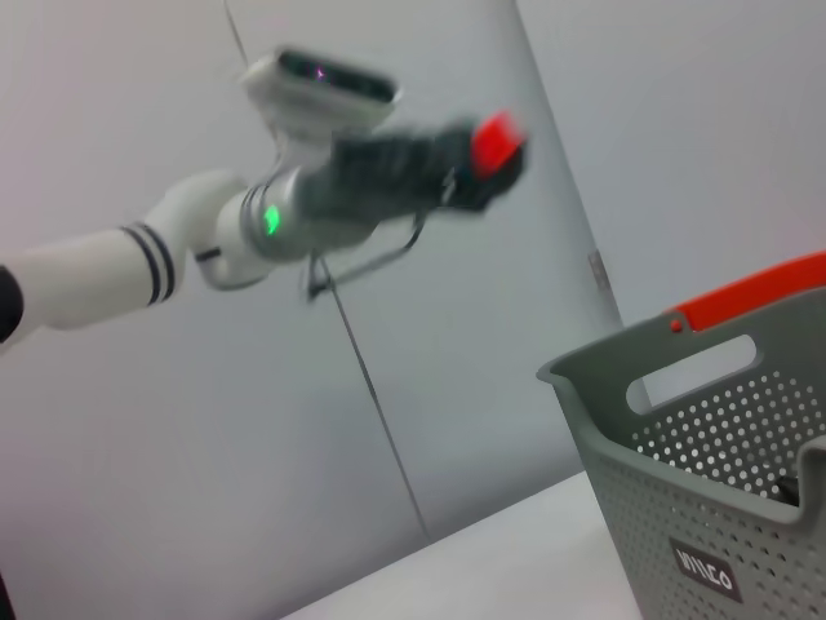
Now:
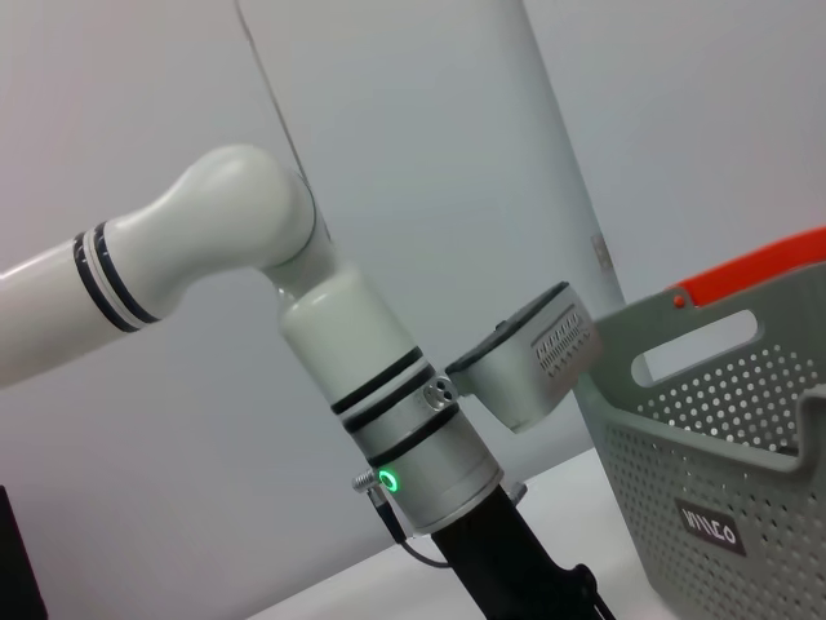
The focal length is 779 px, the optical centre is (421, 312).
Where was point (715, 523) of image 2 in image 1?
[711, 567]
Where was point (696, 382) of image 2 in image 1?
[693, 410]
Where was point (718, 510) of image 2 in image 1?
[714, 554]
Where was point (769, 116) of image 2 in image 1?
[770, 135]
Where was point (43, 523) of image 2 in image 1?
[23, 543]
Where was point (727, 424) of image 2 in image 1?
[724, 452]
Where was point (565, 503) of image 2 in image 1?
[558, 527]
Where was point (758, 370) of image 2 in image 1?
[756, 396]
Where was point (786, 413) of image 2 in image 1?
[785, 442]
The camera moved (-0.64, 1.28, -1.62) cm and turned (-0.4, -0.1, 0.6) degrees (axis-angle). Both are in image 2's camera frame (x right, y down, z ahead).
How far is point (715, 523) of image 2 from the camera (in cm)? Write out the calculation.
In image 1: (711, 567)
Lens distortion: small
Without the rotation = (711, 567) rotated by (0.4, 0.1, -0.6) degrees = (715, 558)
Shift in y = 558 - 523 = 35 px
Pixels from centre = 558 - 312 = 246 px
Depth = (focal length * move down - pixels from centre * move ahead) / shift = (779 * 1.28 - 246 * (-1.62)) / 35 = (997.12 - (-398.52)) / 35 = 1395.64 / 35 = 39.9 cm
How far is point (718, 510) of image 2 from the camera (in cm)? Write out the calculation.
In image 1: (714, 554)
Lens distortion: small
Without the rotation = (714, 554) rotated by (0.4, 0.1, -0.6) degrees = (717, 545)
Shift in y = 545 - 510 = 35 px
Pixels from centre = 545 - 312 = 233 px
Depth = (focal length * move down - pixels from centre * move ahead) / shift = (779 * 1.28 - 233 * (-1.62)) / 35 = (997.12 - (-377.46)) / 35 = 1374.58 / 35 = 39.3 cm
